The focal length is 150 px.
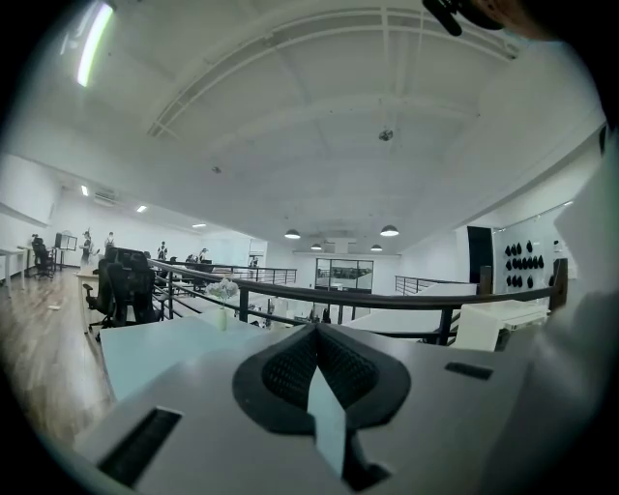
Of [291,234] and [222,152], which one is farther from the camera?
[291,234]

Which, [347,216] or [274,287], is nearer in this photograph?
[274,287]

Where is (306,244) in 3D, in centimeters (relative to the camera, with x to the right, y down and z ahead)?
(-27.9, -26.1, 769.2)

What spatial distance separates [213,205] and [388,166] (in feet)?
14.412

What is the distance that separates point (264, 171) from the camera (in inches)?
129.86

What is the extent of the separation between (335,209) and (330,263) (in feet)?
11.657

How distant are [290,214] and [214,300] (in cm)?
464.2

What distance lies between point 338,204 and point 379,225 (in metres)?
2.236

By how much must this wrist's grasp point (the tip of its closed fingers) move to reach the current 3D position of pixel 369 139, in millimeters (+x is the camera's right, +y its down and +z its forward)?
(1068, -2071, 2104)

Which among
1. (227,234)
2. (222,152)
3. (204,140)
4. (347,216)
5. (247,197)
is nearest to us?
(204,140)

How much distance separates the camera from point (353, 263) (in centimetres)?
756.2

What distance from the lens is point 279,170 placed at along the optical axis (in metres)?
3.277

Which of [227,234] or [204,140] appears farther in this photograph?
[227,234]

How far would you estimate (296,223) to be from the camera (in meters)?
6.186

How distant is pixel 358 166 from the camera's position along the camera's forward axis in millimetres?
2955

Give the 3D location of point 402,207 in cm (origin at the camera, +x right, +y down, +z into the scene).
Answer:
(292.8, -134.0, 414.9)

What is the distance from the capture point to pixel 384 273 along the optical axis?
7.157m

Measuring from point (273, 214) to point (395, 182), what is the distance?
13.712 feet

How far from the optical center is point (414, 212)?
419.7 cm

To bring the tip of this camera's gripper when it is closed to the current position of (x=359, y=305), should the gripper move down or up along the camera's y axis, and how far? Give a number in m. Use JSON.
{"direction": "down", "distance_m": 0.264}

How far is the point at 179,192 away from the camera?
254.0cm

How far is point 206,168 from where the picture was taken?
2.829 metres

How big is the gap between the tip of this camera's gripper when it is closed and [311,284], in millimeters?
7920

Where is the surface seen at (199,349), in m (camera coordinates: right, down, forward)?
(-0.508, 0.459, 0.490)

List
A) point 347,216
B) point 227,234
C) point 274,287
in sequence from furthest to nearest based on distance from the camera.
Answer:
1. point 227,234
2. point 347,216
3. point 274,287

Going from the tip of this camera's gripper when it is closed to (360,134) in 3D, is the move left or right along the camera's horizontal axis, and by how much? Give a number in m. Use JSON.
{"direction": "right", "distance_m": 0.868}

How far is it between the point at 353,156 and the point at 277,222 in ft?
12.765
